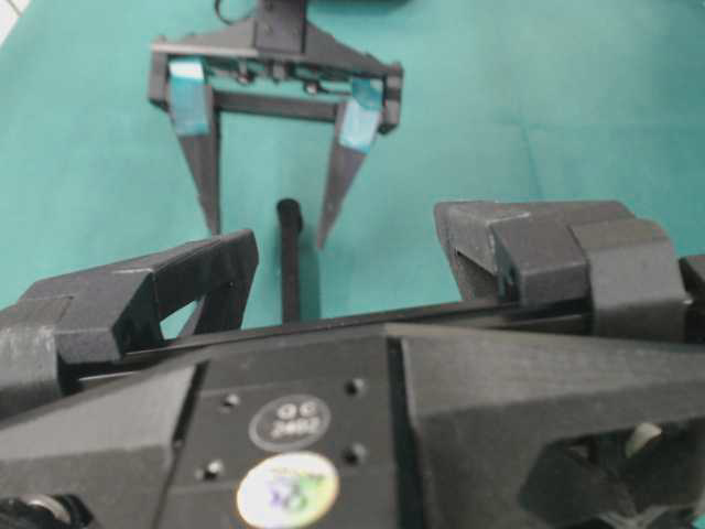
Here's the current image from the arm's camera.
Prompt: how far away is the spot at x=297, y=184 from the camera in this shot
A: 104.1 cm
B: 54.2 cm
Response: B

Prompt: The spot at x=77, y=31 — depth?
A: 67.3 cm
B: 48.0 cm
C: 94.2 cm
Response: A

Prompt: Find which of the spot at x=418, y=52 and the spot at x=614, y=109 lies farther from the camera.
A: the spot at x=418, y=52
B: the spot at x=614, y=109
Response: A

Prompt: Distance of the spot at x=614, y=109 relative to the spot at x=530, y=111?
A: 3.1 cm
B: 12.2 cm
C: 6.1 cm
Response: C

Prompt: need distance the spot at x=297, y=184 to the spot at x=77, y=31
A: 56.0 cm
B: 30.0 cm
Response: B

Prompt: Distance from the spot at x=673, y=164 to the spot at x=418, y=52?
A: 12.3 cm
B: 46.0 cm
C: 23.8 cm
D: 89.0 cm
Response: C

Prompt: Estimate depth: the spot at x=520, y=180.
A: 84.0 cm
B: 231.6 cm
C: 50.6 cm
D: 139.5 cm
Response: C

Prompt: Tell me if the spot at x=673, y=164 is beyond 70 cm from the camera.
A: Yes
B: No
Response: B

